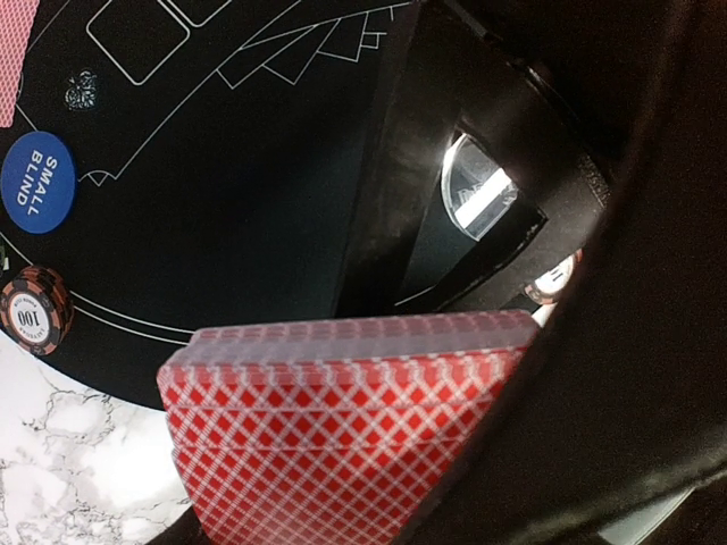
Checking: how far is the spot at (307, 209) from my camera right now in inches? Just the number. 6.4
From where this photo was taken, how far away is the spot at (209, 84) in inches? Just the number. 5.4
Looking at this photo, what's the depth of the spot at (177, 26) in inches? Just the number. 4.9
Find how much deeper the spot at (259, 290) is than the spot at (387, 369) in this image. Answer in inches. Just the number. 4.8
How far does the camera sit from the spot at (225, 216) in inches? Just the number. 6.2
